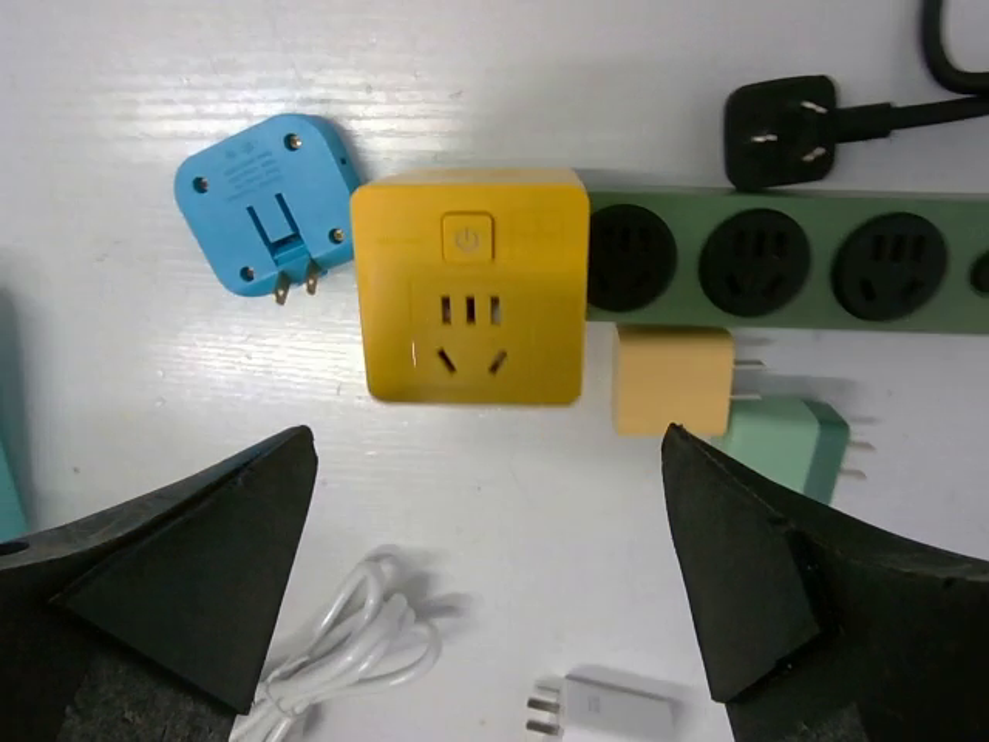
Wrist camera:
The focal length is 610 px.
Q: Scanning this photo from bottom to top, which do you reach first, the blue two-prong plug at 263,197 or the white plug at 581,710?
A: the white plug
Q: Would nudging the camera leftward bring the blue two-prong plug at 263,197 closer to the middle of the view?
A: yes
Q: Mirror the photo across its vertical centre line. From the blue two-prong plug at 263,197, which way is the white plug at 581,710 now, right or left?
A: left
